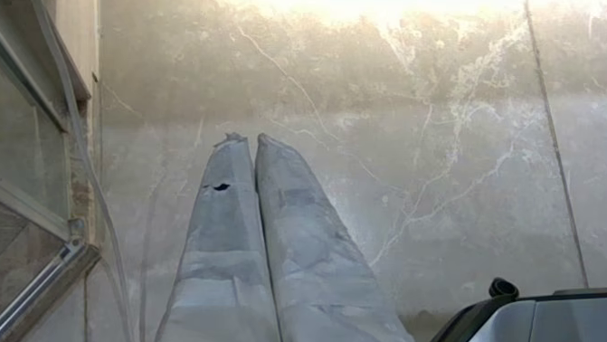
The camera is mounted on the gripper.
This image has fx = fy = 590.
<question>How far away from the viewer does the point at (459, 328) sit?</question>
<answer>0.478 m</answer>
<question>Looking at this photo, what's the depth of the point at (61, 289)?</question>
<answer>0.605 m</answer>
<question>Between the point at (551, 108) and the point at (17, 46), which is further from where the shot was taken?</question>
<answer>the point at (551, 108)</answer>
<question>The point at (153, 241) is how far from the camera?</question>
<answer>0.649 m</answer>
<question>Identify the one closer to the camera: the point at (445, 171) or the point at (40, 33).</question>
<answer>the point at (40, 33)</answer>
